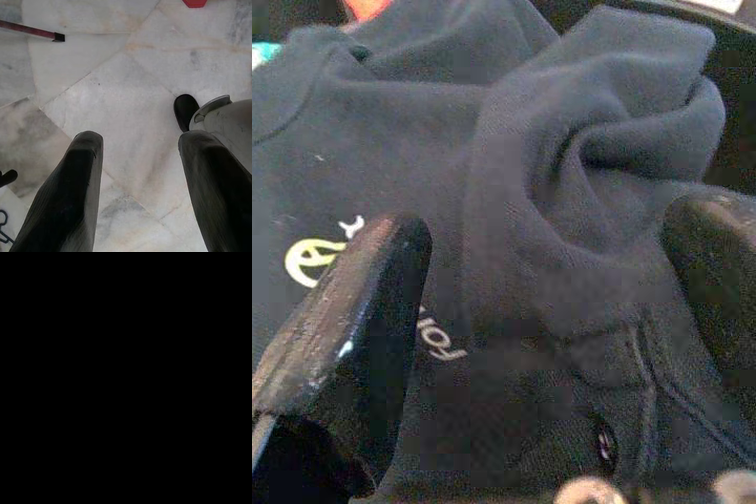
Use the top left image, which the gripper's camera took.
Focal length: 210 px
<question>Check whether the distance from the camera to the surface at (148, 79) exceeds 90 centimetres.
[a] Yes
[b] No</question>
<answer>b</answer>
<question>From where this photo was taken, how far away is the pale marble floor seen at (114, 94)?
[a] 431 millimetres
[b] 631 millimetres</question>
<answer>b</answer>
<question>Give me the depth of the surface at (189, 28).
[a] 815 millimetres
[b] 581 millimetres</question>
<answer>b</answer>
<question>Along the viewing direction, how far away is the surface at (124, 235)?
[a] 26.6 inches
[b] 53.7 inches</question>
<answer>a</answer>
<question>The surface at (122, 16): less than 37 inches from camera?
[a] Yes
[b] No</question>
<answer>a</answer>
